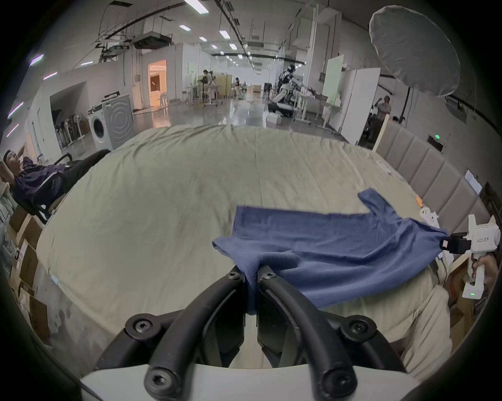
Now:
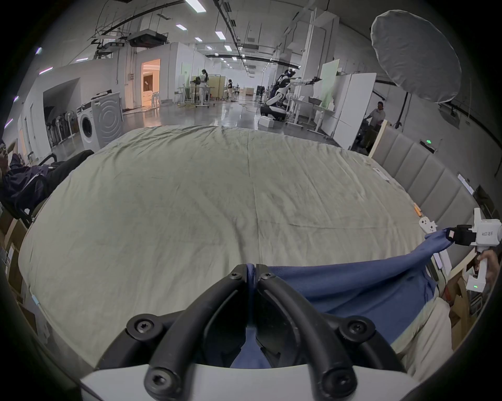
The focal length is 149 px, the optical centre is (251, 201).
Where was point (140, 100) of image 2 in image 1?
[148, 100]
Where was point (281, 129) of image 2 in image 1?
[289, 125]
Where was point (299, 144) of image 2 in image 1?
[303, 140]
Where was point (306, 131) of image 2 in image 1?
[314, 127]
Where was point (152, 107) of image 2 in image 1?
[161, 107]
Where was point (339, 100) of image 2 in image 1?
[346, 95]
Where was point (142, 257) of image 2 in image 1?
[166, 231]
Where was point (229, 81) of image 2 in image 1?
[236, 79]
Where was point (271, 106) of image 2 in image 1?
[278, 102]
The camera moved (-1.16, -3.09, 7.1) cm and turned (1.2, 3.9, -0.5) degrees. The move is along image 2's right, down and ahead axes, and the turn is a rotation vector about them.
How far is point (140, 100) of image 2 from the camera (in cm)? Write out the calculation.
Match in image 1: (148, 100)
Lens distortion: too large to triangulate
Depth ≈ 429.3 cm
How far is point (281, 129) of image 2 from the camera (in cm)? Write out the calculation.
Match in image 1: (289, 125)
Lens distortion: too large to triangulate
Depth ≈ 296.1 cm
